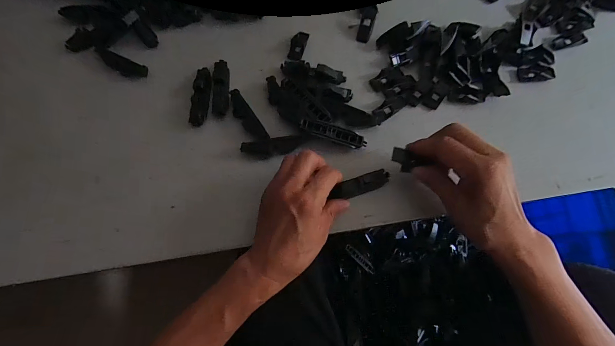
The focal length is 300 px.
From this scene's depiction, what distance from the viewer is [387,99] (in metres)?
0.363

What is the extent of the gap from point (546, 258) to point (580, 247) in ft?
1.776

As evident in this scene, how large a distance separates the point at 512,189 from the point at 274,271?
0.218 metres

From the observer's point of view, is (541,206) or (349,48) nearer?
(349,48)

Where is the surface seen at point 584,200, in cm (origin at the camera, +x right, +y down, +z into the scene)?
(58.4, 5.8, 62.4)

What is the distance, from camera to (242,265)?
27.7 cm

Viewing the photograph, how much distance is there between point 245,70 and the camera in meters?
0.393

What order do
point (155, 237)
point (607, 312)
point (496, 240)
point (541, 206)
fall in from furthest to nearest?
point (541, 206) → point (607, 312) → point (155, 237) → point (496, 240)

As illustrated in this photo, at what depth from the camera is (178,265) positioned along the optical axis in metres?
0.687

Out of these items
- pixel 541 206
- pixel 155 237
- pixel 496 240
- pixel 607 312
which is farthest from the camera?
pixel 541 206

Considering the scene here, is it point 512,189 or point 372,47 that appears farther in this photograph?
point 372,47

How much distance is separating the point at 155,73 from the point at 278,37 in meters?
0.169

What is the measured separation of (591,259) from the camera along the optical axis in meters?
0.611

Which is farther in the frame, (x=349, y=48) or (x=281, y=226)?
(x=349, y=48)

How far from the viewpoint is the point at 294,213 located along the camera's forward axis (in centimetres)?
26.2

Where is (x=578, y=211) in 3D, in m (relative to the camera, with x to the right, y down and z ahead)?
(0.583, 0.083, 0.638)

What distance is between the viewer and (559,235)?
2.240 feet

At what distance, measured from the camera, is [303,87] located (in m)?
0.357

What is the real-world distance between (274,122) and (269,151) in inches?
1.48

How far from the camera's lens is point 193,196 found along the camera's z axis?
34.8 cm

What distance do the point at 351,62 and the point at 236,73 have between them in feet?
0.497

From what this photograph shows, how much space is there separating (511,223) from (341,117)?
196 millimetres

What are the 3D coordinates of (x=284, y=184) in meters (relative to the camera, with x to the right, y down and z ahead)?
(-0.022, 0.011, 0.277)
